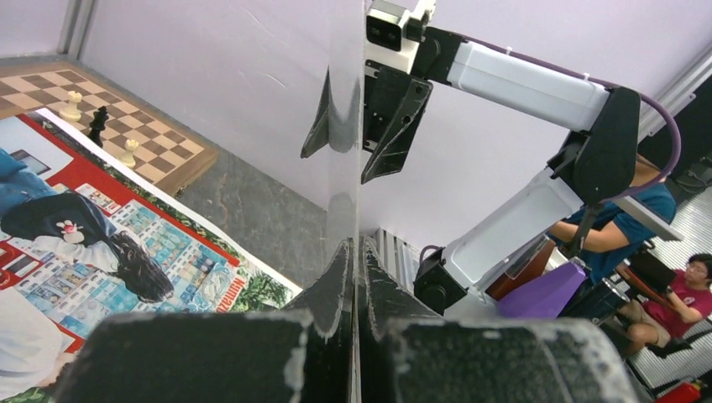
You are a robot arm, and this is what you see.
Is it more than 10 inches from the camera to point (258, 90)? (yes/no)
yes

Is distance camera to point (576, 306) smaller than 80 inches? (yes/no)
yes

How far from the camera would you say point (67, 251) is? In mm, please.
339 millimetres

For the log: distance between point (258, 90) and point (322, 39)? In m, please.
0.165 metres

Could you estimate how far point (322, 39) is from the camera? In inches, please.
27.2 inches

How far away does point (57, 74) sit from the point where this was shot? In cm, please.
56.1 centimetres

